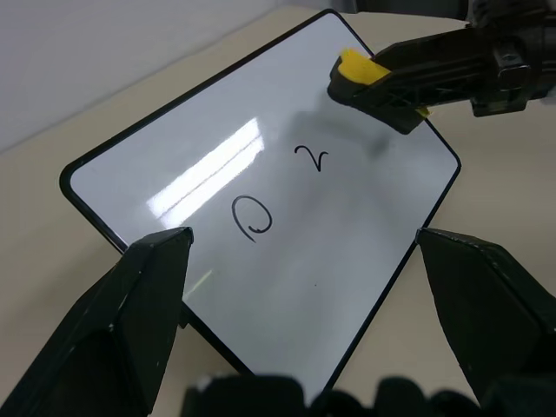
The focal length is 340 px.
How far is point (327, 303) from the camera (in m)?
0.23
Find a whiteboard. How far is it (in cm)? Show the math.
Pixel: (261, 200)
Endpoints: (189, 91), (381, 300)
Size in pixels = sqrt((381 - 189)^2 + (300 - 91)^2) = 284 px
Physical size ≈ 19.7 cm
Distance = focal length * physical size / size in pixels = 340 * 19.7 / 284 = 23.6 cm
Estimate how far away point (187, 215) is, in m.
0.20
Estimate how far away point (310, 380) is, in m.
0.21
